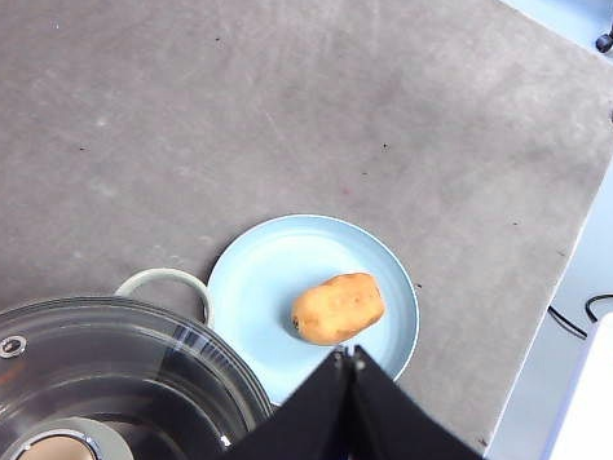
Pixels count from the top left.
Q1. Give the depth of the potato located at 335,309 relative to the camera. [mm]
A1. The depth is 523 millimetres.

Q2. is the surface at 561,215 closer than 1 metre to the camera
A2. Yep

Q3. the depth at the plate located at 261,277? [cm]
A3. Approximately 57.5 centimetres.

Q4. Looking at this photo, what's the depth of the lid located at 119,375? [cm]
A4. Close to 40.5 centimetres.

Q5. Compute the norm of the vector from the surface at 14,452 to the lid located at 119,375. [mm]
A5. It's about 106 millimetres.

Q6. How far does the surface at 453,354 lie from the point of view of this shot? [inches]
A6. Looks like 22.2 inches.

